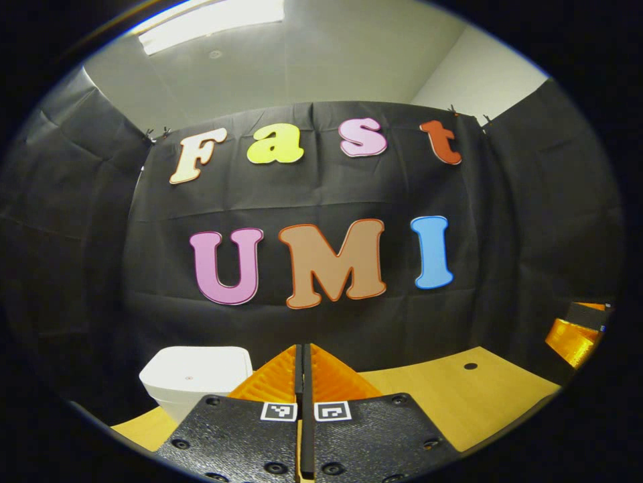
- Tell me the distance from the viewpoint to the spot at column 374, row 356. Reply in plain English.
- The depth at the spot at column 374, row 356 is 0.632 m.
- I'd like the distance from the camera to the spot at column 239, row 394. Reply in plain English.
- The depth at the spot at column 239, row 394 is 0.070 m.
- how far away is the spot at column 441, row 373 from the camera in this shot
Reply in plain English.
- From where the picture was taken, the spot at column 441, row 373 is about 0.513 m away.
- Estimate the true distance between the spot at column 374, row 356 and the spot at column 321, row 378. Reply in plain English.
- Measured point to point, the spot at column 374, row 356 and the spot at column 321, row 378 are 0.685 m apart.
